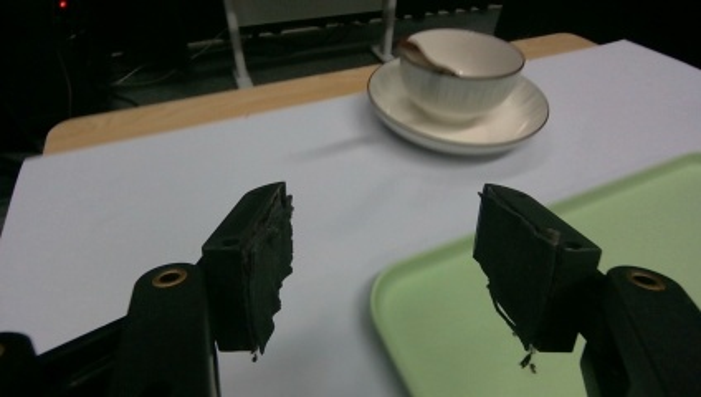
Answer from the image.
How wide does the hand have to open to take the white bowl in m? About 0.100 meters across.
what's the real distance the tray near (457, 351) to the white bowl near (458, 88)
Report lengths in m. Somewhere around 0.210 meters.
